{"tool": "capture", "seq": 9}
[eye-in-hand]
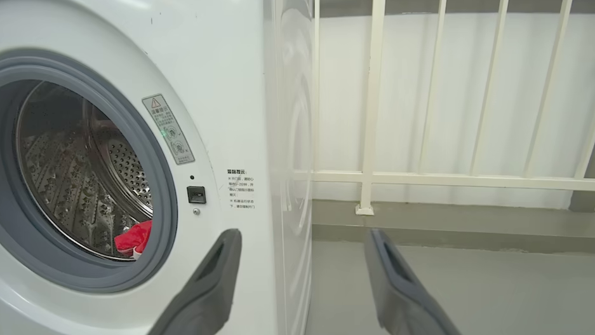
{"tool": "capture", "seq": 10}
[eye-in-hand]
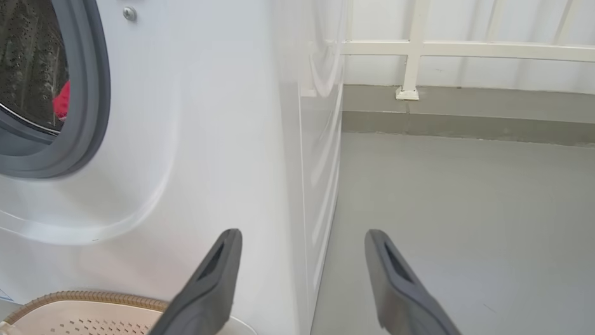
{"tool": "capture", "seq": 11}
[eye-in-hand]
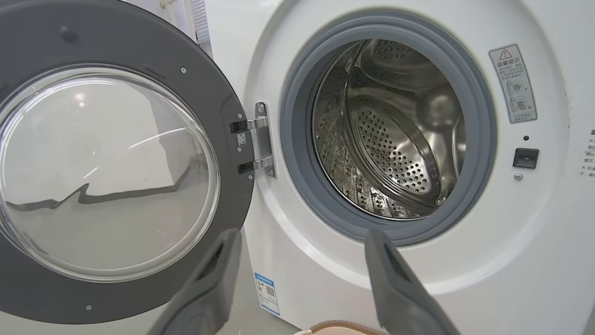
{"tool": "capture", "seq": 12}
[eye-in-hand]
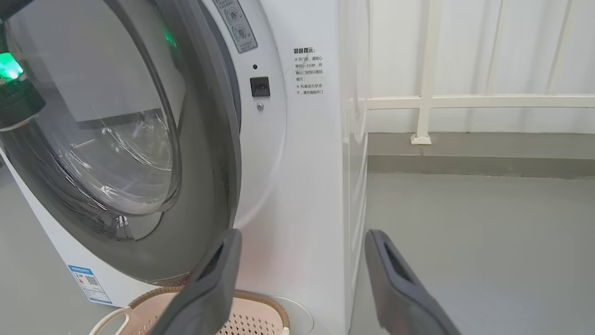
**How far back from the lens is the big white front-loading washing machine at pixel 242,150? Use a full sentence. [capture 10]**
From where the picture was taken, the big white front-loading washing machine at pixel 242,150 is about 23.3 cm away.

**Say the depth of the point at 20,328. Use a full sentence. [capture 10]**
In camera coordinates, the point at 20,328 has a depth of 36.2 cm.

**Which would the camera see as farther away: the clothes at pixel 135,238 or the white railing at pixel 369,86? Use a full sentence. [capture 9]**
Of the clothes at pixel 135,238 and the white railing at pixel 369,86, the more remote from the camera is the white railing.

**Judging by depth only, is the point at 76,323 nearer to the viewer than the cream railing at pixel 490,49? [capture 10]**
Yes.

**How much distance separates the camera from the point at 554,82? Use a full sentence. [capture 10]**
In camera coordinates, the point at 554,82 has a depth of 112.8 cm.

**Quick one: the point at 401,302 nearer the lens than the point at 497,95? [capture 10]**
Yes.

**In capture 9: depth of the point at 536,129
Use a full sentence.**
From the lens, the point at 536,129 is about 115.2 cm away.

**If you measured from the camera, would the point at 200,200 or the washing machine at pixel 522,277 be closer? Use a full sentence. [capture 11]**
Weighing the point at 200,200 against the washing machine at pixel 522,277 for camera distance, the nearer is the washing machine at pixel 522,277.

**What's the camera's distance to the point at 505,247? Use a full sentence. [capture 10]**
The camera sees the point at 505,247 at a depth of 61.6 cm.

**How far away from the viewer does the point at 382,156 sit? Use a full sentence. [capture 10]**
Measured from the camera, the point at 382,156 is 94.1 cm away.

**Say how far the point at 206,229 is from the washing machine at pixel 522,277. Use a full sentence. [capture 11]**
Taking depth into account, the point at 206,229 and the washing machine at pixel 522,277 are 47.2 cm apart.

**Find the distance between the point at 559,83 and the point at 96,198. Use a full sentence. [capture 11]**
As the crow flies, the point at 559,83 to the point at 96,198 is 56.7 cm.

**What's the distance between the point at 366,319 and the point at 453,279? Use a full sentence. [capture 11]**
The direct distance between the point at 366,319 and the point at 453,279 works out to 19.1 cm.

